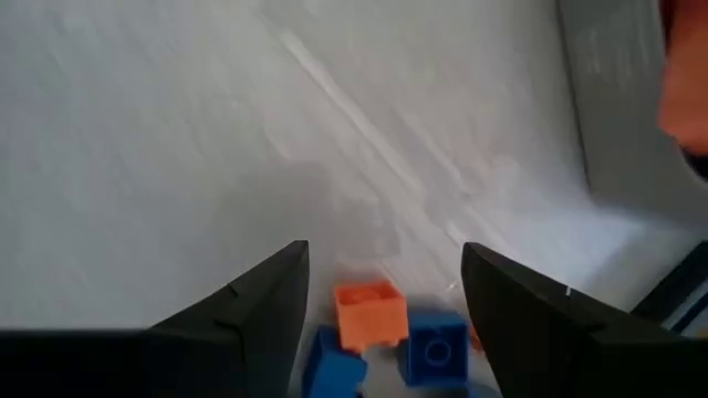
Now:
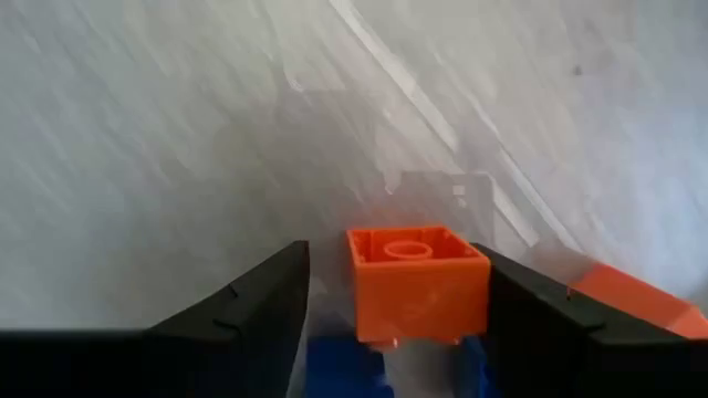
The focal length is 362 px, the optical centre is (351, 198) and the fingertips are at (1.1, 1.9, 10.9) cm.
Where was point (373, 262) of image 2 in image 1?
[347, 304]
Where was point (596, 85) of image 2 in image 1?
[480, 204]
